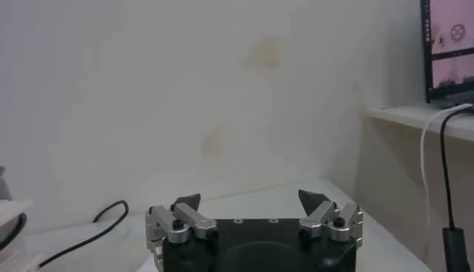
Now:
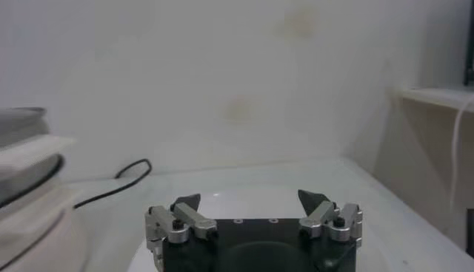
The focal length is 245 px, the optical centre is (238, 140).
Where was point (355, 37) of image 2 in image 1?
[320, 64]
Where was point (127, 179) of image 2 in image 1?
[106, 223]
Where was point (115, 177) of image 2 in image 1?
[93, 220]
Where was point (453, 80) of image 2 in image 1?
[417, 99]
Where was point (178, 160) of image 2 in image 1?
[157, 197]
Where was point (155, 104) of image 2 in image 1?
[130, 144]
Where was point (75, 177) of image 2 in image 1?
[50, 225]
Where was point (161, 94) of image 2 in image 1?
[135, 134]
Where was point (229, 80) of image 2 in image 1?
[203, 114]
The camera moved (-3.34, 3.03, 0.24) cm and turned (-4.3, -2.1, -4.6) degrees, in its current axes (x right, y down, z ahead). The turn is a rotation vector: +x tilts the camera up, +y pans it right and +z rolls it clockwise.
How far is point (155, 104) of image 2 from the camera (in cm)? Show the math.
Same point in image 1: (130, 144)
Lens distortion: small
With the camera's turn undone = (130, 144) rotated by (4.3, 2.1, 4.6) degrees = (141, 117)
Parallax in x = 141 - 155 = -14 px
Pixels from centre = 141 - 238 = -97 px
Depth = (focal length * move right - pixels from centre * move ahead) / parallax = (245 * (-3.34) - (-97) * 0.24) / (-14) = (-818.3 - (-23.28)) / (-14) = -795.02 / (-14) = 56.8 cm
